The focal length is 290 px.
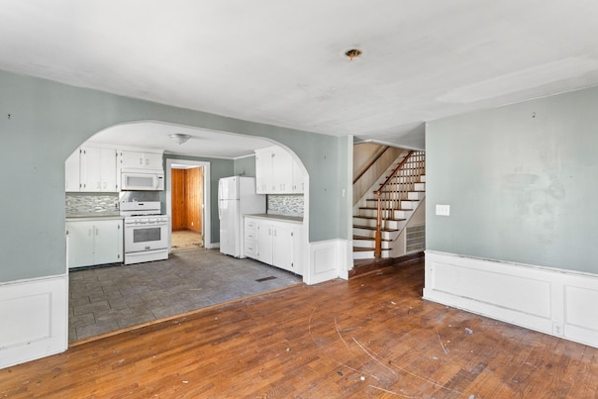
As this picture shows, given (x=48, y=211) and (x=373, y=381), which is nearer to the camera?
(x=373, y=381)

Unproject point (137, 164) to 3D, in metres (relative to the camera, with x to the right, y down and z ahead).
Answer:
(-3.39, -0.73, 6.03)

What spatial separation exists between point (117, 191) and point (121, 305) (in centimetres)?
312

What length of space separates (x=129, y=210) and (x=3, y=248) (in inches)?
147

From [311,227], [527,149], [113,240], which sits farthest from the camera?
[113,240]

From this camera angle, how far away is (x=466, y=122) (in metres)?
3.55

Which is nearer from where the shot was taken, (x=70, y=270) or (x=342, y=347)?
(x=342, y=347)

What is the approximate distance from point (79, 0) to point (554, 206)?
415 centimetres

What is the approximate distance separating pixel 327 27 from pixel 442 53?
916 mm

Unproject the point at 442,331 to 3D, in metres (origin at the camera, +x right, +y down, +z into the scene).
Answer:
(1.46, 1.35, 2.96)

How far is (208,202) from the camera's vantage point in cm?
736

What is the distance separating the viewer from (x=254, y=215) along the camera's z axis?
610 cm

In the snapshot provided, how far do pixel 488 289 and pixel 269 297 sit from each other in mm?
2673

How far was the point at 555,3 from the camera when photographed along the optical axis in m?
1.51

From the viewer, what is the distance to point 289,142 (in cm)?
433

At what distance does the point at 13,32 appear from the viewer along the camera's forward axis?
1.79 m

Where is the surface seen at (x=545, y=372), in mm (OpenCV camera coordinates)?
(1932, 1360, 2276)

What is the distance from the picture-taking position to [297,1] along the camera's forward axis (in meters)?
1.50

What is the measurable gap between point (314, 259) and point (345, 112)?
2297 mm

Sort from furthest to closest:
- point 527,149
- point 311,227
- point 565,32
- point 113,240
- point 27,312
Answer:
point 113,240, point 311,227, point 527,149, point 27,312, point 565,32

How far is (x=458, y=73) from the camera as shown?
2.40m

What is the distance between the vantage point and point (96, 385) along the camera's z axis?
2122 millimetres

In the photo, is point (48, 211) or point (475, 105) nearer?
point (48, 211)
